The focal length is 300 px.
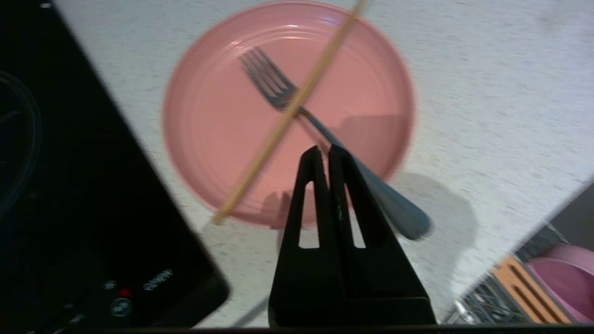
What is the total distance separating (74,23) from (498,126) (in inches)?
16.56

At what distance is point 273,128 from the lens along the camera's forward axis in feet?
0.837

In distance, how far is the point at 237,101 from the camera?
0.869 ft

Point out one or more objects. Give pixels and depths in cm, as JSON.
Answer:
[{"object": "countertop", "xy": [487, 93], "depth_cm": 25.6}]

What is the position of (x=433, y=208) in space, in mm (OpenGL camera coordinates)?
(106, -29, -231)

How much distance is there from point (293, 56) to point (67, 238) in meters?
0.239

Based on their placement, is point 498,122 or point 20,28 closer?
point 498,122

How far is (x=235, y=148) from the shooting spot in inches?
9.94

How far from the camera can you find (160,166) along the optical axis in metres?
0.257

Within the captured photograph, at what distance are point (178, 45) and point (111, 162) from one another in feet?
0.424

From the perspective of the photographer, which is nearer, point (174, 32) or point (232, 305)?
point (232, 305)

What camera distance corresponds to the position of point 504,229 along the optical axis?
0.221 metres

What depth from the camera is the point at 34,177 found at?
0.253m

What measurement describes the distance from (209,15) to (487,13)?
0.877 feet

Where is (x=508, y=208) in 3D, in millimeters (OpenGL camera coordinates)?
(160, -29, -225)

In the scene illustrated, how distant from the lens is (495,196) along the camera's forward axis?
229 mm

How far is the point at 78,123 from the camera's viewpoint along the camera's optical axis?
26.9cm

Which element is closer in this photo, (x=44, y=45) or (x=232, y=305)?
(x=232, y=305)
